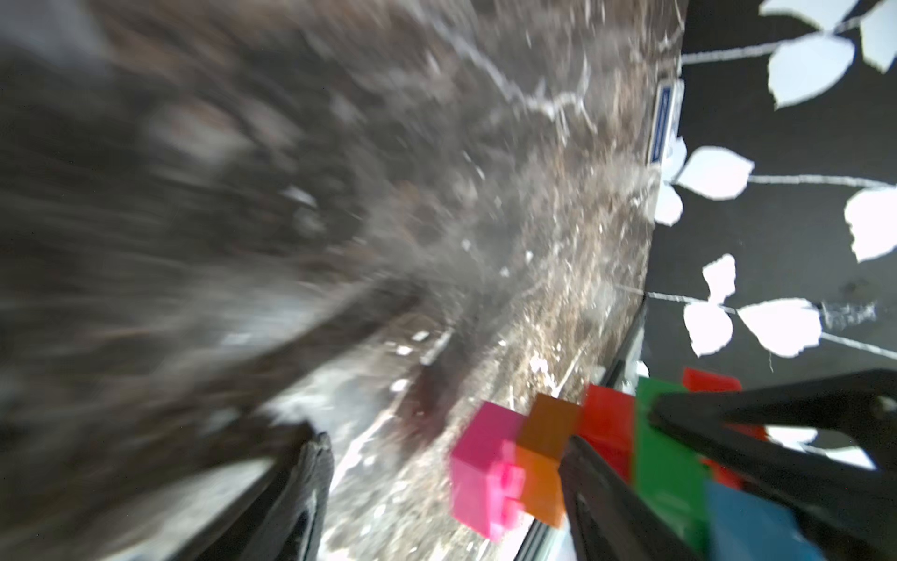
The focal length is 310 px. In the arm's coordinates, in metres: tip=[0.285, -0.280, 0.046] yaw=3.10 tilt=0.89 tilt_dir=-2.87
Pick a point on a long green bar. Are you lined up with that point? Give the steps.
Long green bar: pixel (665, 457)
Going straight down, the gripper lands at: (376, 407)
Gap right in the image ~ 0.057 m
Gap up in the image ~ -0.012 m
Image right, in the arm's axes = (cos(yaw), sin(yaw)) = (cos(3.10), sin(3.10)) = (-0.999, 0.042)
Image up, in the arm's axes = (-sin(yaw), cos(yaw)) = (-0.042, -0.999)
Move = gap right * image right + gap up * image up = 0.057 * (-0.999, 0.042) + (-0.012) * (-0.042, -0.999) = (-0.056, 0.014) m
Target = tip + move = (0.285, -0.280) + (-0.056, 0.014) = (0.229, -0.266) m
Length of the move = sqrt((-0.056)**2 + 0.014**2) = 0.058 m
Lined up (within 0.02 m)? 0.058 >= 0.02, so no
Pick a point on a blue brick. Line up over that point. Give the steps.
Blue brick: pixel (747, 525)
Going straight down, the gripper lands at: (376, 407)
Gap right in the image ~ 0.046 m
Gap up in the image ~ -0.013 m
Image right, in the arm's axes = (cos(yaw), sin(yaw)) = (cos(3.10), sin(3.10)) = (-0.999, 0.042)
Image up, in the arm's axes = (-sin(yaw), cos(yaw)) = (-0.042, -0.999)
Move = gap right * image right + gap up * image up = 0.046 * (-0.999, 0.042) + (-0.013) * (-0.042, -0.999) = (-0.045, 0.015) m
Target = tip + move = (0.285, -0.280) + (-0.045, 0.015) = (0.240, -0.265) m
Length of the move = sqrt((-0.045)**2 + 0.015**2) = 0.047 m
Already lined up (within 0.02 m)? 0.047 >= 0.02, so no
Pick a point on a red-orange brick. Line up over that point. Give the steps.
Red-orange brick: pixel (608, 427)
Going straight down, the gripper lands at: (376, 407)
Gap right in the image ~ 0.058 m
Gap up in the image ~ -0.011 m
Image right, in the arm's axes = (cos(yaw), sin(yaw)) = (cos(3.10), sin(3.10)) = (-0.999, 0.042)
Image up, in the arm's axes = (-sin(yaw), cos(yaw)) = (-0.042, -0.999)
Move = gap right * image right + gap up * image up = 0.058 * (-0.999, 0.042) + (-0.011) * (-0.042, -0.999) = (-0.057, 0.013) m
Target = tip + move = (0.285, -0.280) + (-0.057, 0.013) = (0.228, -0.267) m
Length of the move = sqrt((-0.057)**2 + 0.013**2) = 0.058 m
Already lined up (within 0.02 m)? 0.058 >= 0.02, so no
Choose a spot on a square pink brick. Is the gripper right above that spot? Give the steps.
Square pink brick: pixel (484, 465)
Going straight down, the gripper lands at: (376, 407)
Gap right in the image ~ 0.020 m
Gap up in the image ~ -0.018 m
Image right, in the arm's axes = (cos(yaw), sin(yaw)) = (cos(3.10), sin(3.10)) = (-0.999, 0.042)
Image up, in the arm's axes = (-sin(yaw), cos(yaw)) = (-0.042, -0.999)
Move = gap right * image right + gap up * image up = 0.020 * (-0.999, 0.042) + (-0.018) * (-0.042, -0.999) = (-0.019, 0.019) m
Target = tip + move = (0.285, -0.280) + (-0.019, 0.019) = (0.266, -0.261) m
Length of the move = sqrt((-0.019)**2 + 0.019**2) = 0.027 m
Lined up (within 0.02 m)? 0.027 >= 0.02, so no
